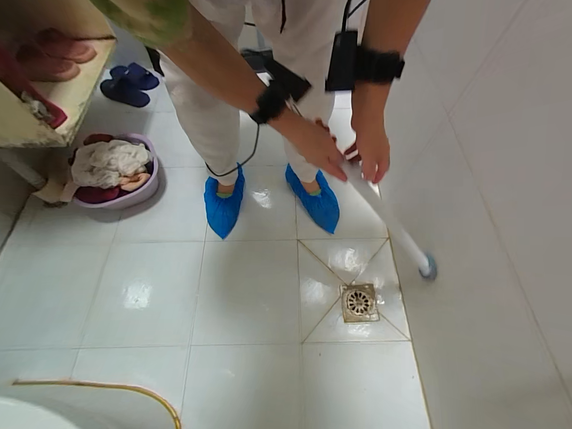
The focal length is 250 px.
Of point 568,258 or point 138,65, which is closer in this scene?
point 568,258

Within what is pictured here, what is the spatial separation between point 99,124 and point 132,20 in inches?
39.51

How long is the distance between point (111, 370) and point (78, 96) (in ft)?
2.320

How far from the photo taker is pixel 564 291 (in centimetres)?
42.5

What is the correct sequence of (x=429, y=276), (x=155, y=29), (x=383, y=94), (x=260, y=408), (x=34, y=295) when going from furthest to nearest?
1. (x=34, y=295)
2. (x=260, y=408)
3. (x=429, y=276)
4. (x=383, y=94)
5. (x=155, y=29)

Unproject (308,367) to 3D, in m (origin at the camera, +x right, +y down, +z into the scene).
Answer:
(0.059, 0.398, 0.652)

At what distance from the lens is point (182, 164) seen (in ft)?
3.399

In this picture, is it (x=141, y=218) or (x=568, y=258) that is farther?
(x=141, y=218)

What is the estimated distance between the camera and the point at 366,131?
392 millimetres

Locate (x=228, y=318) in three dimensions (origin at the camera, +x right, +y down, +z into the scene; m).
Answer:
(-0.164, 0.298, 0.719)

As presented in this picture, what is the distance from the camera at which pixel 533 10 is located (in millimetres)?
339

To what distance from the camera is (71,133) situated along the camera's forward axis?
1.964 ft

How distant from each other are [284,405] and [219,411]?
160 millimetres

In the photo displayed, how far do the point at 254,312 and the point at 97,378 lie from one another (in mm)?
409

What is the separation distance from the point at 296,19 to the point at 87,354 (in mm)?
929

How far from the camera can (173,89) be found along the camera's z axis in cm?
46.8

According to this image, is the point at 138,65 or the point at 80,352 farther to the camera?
the point at 138,65

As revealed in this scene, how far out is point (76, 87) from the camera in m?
0.655

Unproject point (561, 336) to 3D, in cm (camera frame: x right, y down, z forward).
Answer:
(45.3, 20.0, 41.3)

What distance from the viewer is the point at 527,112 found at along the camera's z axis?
38.5cm

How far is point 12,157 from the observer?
2.394 ft

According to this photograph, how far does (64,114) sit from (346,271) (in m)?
0.841

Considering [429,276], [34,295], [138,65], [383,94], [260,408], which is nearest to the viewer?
[383,94]
